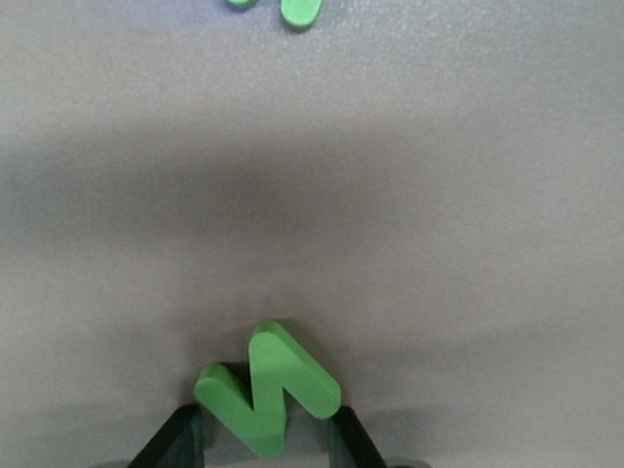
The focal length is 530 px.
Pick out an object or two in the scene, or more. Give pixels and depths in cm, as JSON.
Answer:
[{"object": "green zigzag letter", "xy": [267, 392], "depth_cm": 14.1}]

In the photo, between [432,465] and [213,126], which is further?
[432,465]

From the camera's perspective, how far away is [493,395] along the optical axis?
0.150 meters

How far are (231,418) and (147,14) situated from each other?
0.106 metres

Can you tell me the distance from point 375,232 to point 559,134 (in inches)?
2.02

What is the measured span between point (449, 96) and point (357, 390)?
83 millimetres

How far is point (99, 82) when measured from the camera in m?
0.125

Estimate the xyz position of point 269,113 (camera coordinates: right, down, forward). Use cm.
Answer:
(-1.0, -2.9, 12.8)

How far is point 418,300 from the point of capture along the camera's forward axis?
14.2cm

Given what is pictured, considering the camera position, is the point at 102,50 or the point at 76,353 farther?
the point at 76,353

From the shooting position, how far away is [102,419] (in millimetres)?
151

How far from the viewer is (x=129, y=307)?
141 mm

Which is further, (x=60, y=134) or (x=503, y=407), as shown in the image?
(x=503, y=407)

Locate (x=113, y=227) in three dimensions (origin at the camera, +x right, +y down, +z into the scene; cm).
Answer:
(-5.2, -0.2, 13.5)

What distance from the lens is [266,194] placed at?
134 millimetres

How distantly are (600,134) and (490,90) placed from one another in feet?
0.099

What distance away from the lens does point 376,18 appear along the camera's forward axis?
123mm

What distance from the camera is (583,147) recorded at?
131 millimetres
